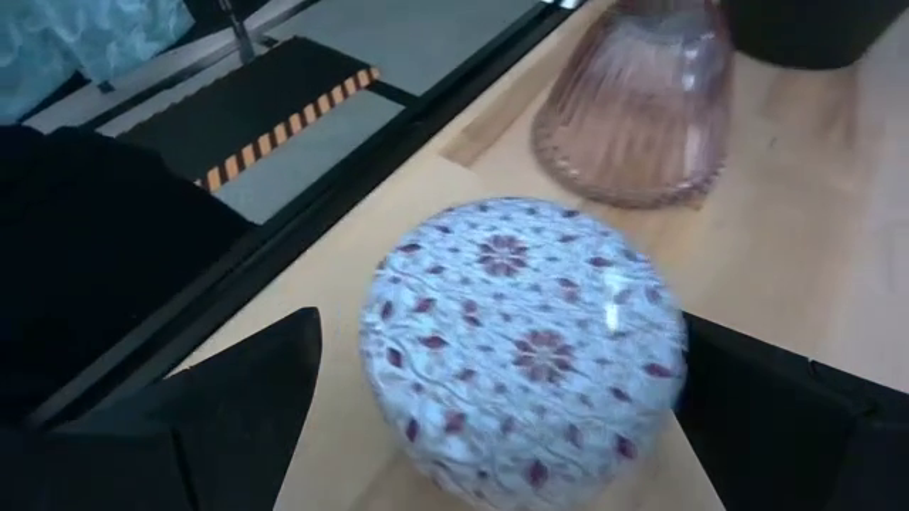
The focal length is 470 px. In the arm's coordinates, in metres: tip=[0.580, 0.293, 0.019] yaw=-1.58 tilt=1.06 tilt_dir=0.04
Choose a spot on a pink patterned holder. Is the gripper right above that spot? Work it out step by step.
Pink patterned holder: at (521, 327)
Where the gripper would land: (497, 333)
Gap right in the picture ≈ 0.003 m
Gap up in the picture ≈ -0.012 m
Picture right, in the arm's axes = (cos(yaw), sin(yaw)) = (cos(-1.58), sin(-1.58)) = (-0.009, -1.000)
Picture up, in the arm's axes = (-sin(yaw), cos(yaw)) = (1.000, -0.009)
Move = gap right × picture right + gap up × picture up = 0.003 × (-0.009, -1.000) + (-0.012) × (1.000, -0.009) = (-0.012, -0.003) m
New position = tip + move = (0.580, 0.293) + (-0.012, -0.003) = (0.568, 0.290) m
Distance to move = √((-0.012)² + (-0.003)²) = 0.012 m
Lined up (within 0.02 m)? 0.012 < 0.02, so yes
